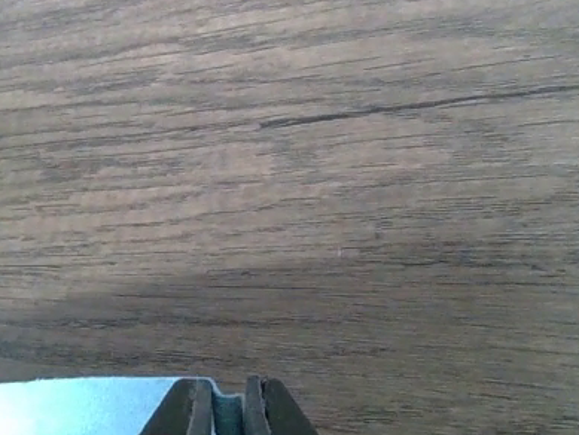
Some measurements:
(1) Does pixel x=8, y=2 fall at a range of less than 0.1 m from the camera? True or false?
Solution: false
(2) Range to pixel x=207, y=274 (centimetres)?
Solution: 15.0 cm
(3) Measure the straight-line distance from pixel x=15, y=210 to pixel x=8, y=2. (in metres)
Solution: 0.085 m
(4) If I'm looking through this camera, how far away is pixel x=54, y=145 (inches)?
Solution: 7.0 in
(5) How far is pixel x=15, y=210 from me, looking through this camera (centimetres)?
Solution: 17.4 cm
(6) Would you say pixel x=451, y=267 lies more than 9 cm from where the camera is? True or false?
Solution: true
